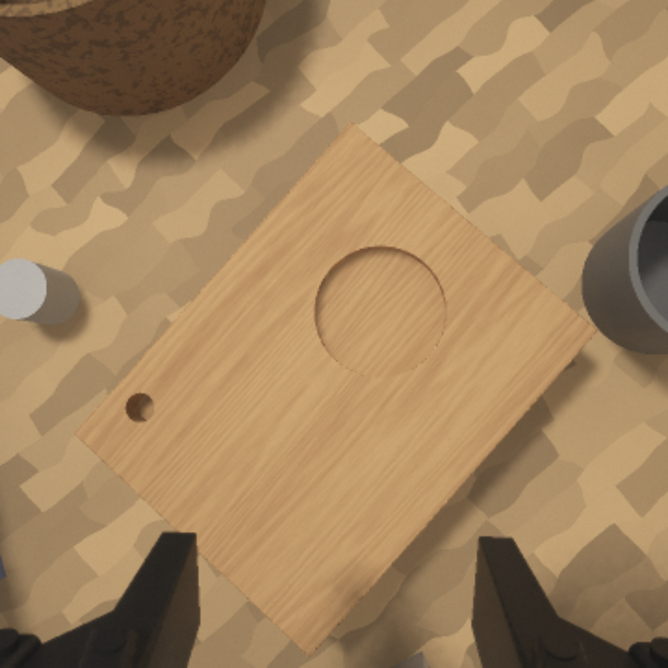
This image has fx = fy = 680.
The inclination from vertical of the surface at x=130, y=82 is 2 deg.
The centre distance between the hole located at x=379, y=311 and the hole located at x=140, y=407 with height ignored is 9.2cm.
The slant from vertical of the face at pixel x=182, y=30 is 1 deg.
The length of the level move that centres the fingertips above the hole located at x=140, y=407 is 8.4cm.
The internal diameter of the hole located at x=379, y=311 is 4.6cm.
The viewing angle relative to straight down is 6 deg.
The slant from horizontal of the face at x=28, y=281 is 0 deg.
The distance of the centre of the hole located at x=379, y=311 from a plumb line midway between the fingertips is 6.3cm.
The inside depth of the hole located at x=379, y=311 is 0.6cm.
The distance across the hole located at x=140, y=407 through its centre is 1.1cm.
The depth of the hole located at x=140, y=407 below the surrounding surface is 1.2cm.
